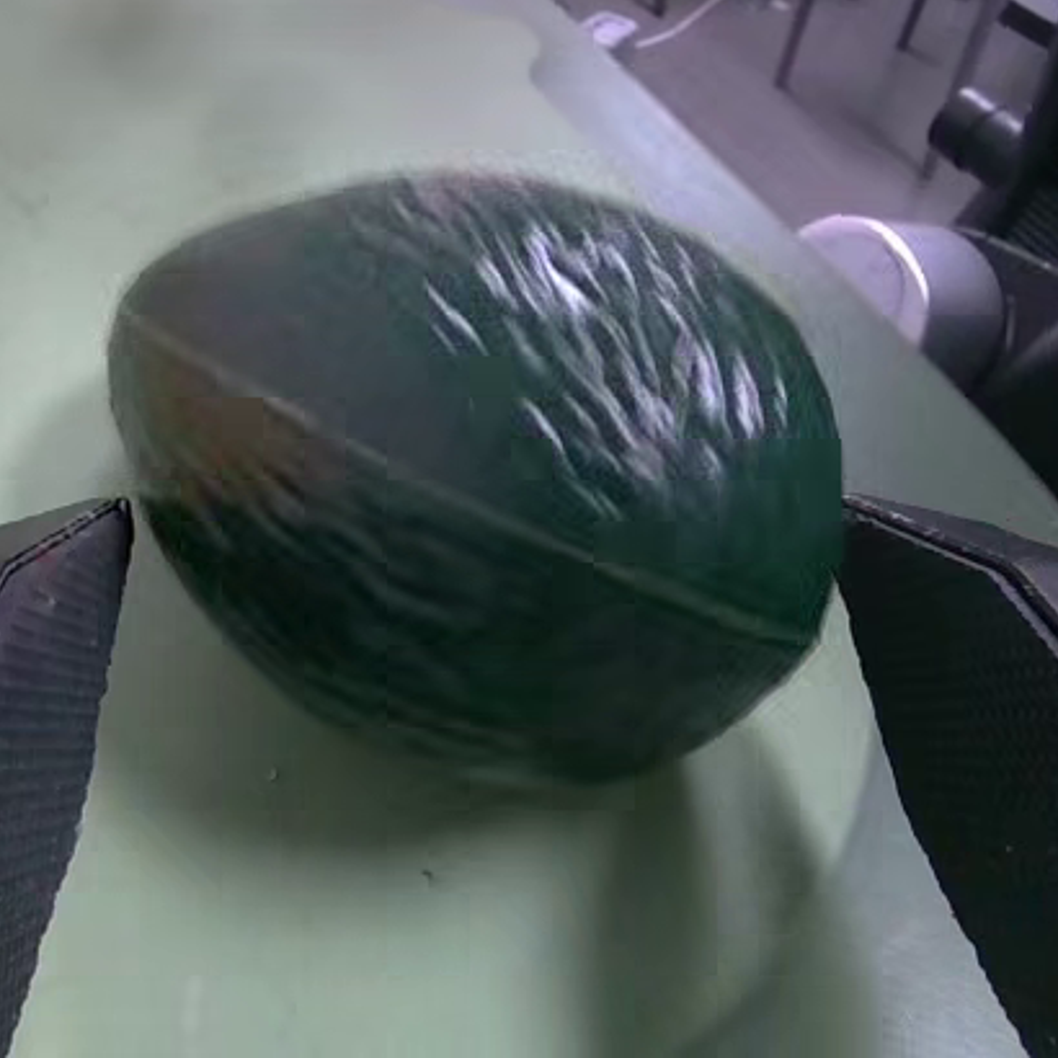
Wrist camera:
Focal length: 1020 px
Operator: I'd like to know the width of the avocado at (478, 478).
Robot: Something like 6.5 centimeters.
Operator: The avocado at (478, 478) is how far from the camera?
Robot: It's 7.8 centimeters away.
